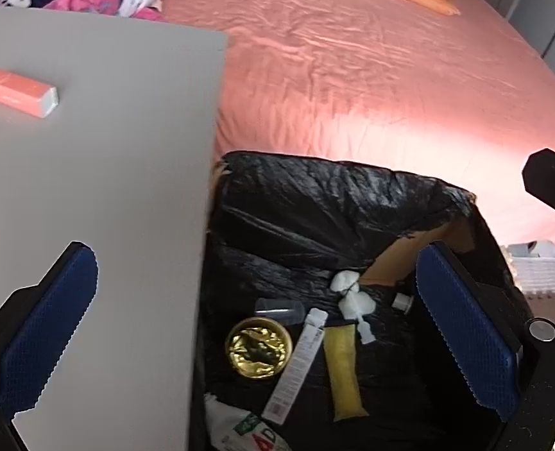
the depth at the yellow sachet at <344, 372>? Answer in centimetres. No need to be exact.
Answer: 48 centimetres
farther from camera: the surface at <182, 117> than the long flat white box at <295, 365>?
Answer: Nope
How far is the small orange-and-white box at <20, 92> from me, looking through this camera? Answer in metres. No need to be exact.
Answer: 0.23 metres
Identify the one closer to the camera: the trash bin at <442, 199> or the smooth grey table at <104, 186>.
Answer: The smooth grey table
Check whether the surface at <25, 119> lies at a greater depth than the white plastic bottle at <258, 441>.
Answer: Nope
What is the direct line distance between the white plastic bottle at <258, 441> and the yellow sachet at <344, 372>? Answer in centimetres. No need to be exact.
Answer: 14 centimetres
